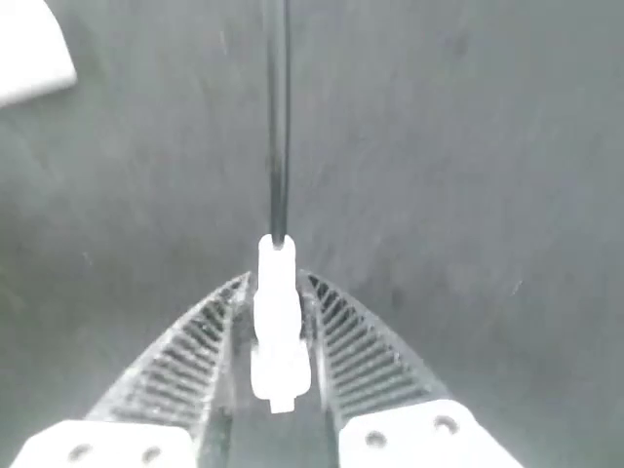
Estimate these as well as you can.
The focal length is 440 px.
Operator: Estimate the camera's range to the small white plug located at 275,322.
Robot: Approx. 116 mm.
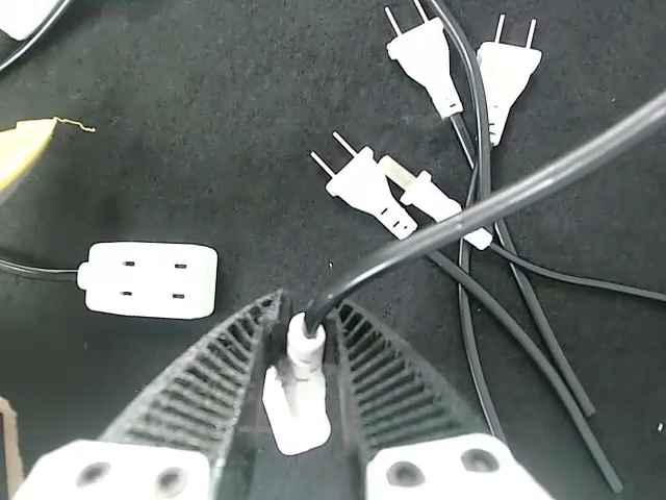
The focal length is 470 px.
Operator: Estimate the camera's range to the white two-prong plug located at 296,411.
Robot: Approx. 131 mm.
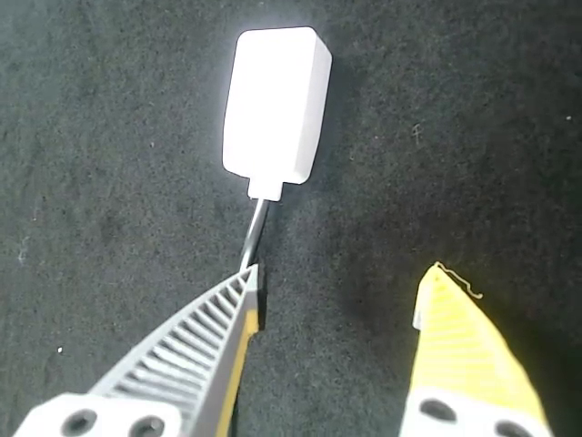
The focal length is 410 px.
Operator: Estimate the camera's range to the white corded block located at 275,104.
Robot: Approx. 137 mm.
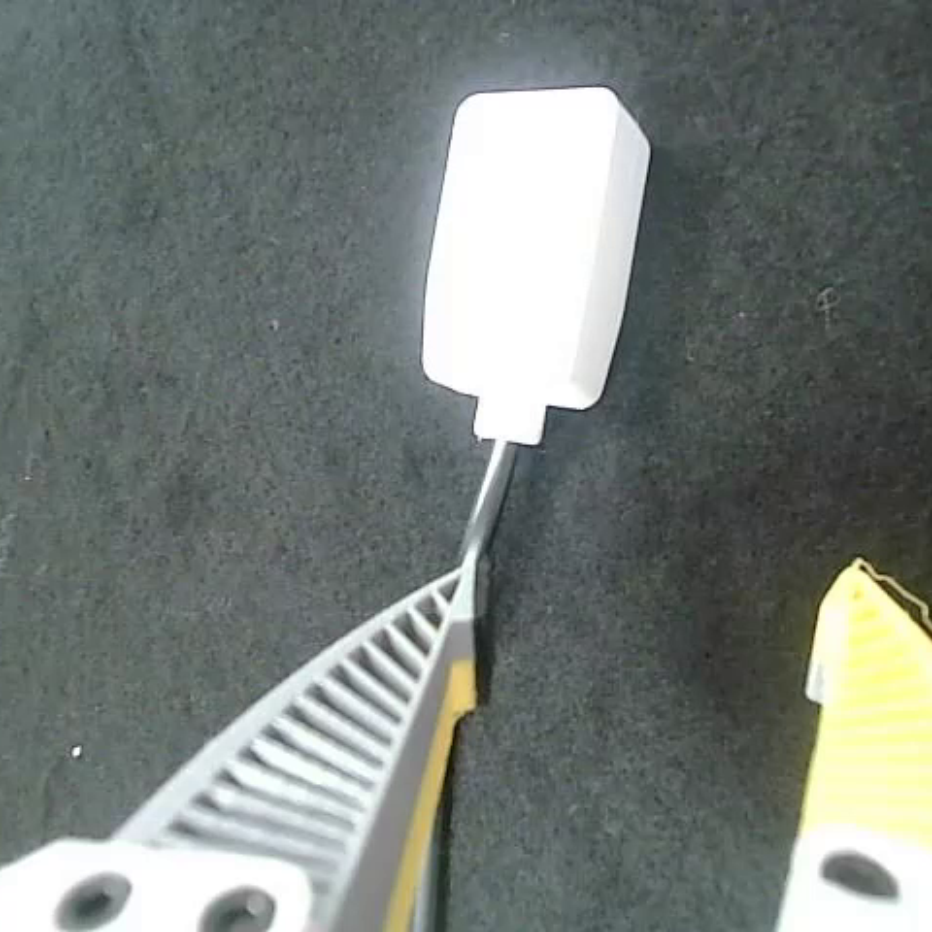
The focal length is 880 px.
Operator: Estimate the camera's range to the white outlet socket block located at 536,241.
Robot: Approx. 142 mm.
